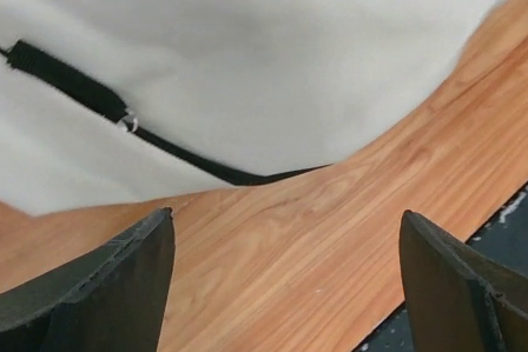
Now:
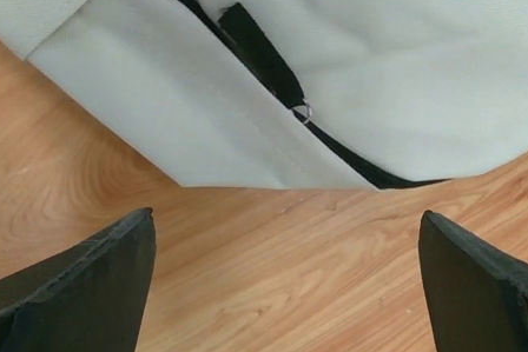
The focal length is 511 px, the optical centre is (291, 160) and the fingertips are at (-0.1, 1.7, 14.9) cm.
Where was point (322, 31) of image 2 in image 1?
[122, 47]
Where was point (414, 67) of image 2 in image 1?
[238, 61]
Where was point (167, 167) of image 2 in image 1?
[13, 200]
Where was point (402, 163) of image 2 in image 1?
[255, 157]
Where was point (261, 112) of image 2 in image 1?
[88, 131]
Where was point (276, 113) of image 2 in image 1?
[102, 129]
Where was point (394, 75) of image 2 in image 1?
[216, 75]
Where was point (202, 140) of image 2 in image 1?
[43, 168]
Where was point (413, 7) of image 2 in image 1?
[214, 7]
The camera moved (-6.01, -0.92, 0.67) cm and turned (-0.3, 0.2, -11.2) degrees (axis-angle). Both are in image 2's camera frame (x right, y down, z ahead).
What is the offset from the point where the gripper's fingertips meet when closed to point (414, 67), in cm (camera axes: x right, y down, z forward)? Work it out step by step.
Same point in image 1: (238, 61)
Lens distortion: small
With the camera's turn undone = (238, 61) rotated by (0.3, -0.2, 11.2) degrees = (257, 50)
Shift in x = 257 - 414 = -157 px
Pixels from centre = 257 - 291 = -34 px
Depth = (focal length × move right - pixels from centre × move ahead) / shift = (511 × (-6.01) - (-34) × 0.67) / (-157) = (-3071.11 - (-22.78)) / (-157) = -3048.33 / (-157) = 19.4 cm
Right of the camera = (x - centre x) × depth / focal length = (414 - 291) × 19.4 / 511 = 4.7 cm
Down from the camera = (y - centre y) × depth / focal length = (67 - 160) × 19.4 / 511 = -3.5 cm
Offset = (right, down, depth) - fingertips = (4.7, -3.5, 19.4) - (-0.1, 1.7, 14.9) = (4.8, -5.2, 4.5) cm
Between the fingers? no
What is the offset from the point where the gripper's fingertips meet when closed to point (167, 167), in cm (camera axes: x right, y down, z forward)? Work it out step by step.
Same point in image 1: (13, 200)
Lens distortion: small
With the camera's turn undone = (13, 200) rotated by (0.3, -0.2, 11.2) degrees = (9, 142)
Shift in x = 9 - 167 = -158 px
Pixels from centre = 9 - 291 = -282 px
Depth = (focal length × move right - pixels from centre × move ahead) / shift = (511 × (-6.01) - (-282) × 0.67) / (-158) = (-3071.11 - (-188.94)) / (-158) = -2882.17 / (-158) = 18.2 cm
Right of the camera = (x - centre x) × depth / focal length = (167 - 291) × 18.2 / 511 = -4.4 cm
Down from the camera = (y - centre y) × depth / focal length = (167 - 160) × 18.2 / 511 = 0.2 cm
Offset = (right, down, depth) - fingertips = (-4.4, 0.2, 18.2) - (-0.1, 1.7, 14.9) = (-4.3, -1.5, 3.3) cm
Between the fingers? no
